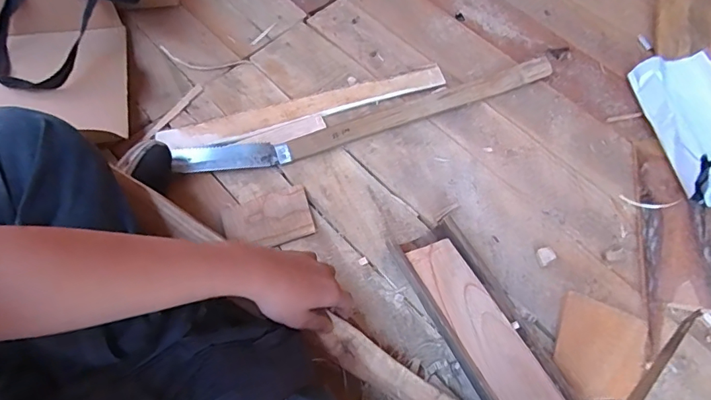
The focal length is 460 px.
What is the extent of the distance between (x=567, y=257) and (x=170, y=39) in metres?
0.713

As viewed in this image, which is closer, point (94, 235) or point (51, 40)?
point (94, 235)

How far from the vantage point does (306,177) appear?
0.654 m

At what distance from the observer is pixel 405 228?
622mm

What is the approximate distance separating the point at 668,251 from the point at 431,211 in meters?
0.297

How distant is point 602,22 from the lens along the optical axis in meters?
0.757

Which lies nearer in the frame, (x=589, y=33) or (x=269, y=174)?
(x=269, y=174)

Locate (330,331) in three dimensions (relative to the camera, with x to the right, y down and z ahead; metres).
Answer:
(-0.027, 0.143, 0.504)

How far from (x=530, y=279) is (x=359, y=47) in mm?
448

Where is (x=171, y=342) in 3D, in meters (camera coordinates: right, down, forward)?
(-0.164, 0.128, 0.412)

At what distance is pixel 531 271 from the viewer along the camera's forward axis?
0.590 metres

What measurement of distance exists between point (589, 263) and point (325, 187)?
36.2 centimetres

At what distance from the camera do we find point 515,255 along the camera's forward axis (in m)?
0.599

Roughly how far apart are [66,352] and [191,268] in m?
0.132

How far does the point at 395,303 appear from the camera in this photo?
0.580 meters

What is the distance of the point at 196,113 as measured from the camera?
0.717 meters

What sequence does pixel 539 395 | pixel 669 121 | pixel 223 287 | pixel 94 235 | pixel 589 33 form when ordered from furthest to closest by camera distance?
pixel 589 33 > pixel 669 121 > pixel 539 395 > pixel 223 287 > pixel 94 235

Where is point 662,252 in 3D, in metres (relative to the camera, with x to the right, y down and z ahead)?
(0.387, 0.066, 0.582)

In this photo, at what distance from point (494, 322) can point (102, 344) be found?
389 mm

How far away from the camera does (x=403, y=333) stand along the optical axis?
56.3cm

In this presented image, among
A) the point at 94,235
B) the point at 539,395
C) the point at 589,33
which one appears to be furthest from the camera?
the point at 589,33

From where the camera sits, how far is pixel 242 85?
0.729m

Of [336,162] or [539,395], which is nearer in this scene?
[539,395]
